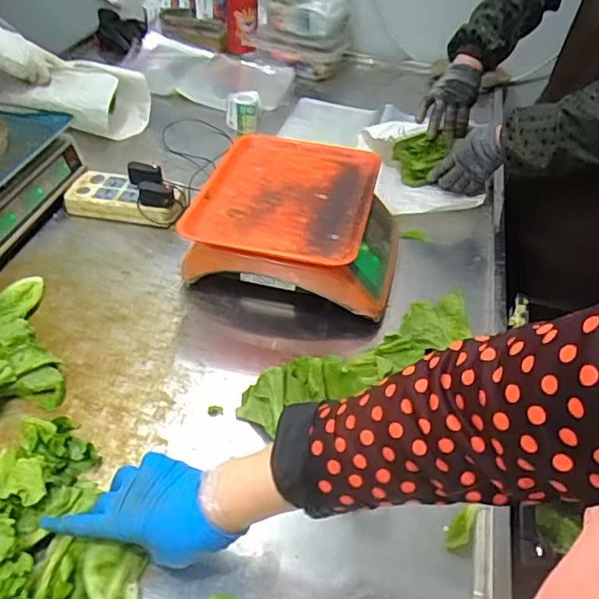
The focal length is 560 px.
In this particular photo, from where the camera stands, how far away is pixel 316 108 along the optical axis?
1190 millimetres

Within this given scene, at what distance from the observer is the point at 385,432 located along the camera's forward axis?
37.2cm

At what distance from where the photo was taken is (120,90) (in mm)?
1107

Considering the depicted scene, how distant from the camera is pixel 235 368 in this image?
0.73 metres

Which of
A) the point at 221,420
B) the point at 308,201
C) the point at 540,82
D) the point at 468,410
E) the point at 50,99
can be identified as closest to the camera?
the point at 468,410

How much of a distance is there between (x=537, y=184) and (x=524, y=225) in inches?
3.24

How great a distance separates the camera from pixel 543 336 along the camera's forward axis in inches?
12.02

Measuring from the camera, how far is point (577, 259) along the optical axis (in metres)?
0.96

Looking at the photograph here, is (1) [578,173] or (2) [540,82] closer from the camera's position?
(1) [578,173]

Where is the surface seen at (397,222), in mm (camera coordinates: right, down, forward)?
(157, -123, 893)

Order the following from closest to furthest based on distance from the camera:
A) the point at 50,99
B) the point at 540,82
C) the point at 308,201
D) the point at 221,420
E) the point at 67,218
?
the point at 221,420, the point at 308,201, the point at 67,218, the point at 50,99, the point at 540,82

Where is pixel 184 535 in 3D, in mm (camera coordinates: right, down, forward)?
(-93, 190, 449)

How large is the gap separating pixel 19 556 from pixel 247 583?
0.652 feet

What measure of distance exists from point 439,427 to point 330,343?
43.0 cm

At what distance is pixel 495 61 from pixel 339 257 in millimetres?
532

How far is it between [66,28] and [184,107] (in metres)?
0.74

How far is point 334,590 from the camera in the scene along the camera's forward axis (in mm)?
515

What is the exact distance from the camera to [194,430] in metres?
0.64

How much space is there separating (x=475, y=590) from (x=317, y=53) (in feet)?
3.70

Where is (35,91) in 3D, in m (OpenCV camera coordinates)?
(-0.509, -0.401, 1.076)

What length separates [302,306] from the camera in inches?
30.41

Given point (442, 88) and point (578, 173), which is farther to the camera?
point (442, 88)

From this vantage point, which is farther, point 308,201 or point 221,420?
point 308,201
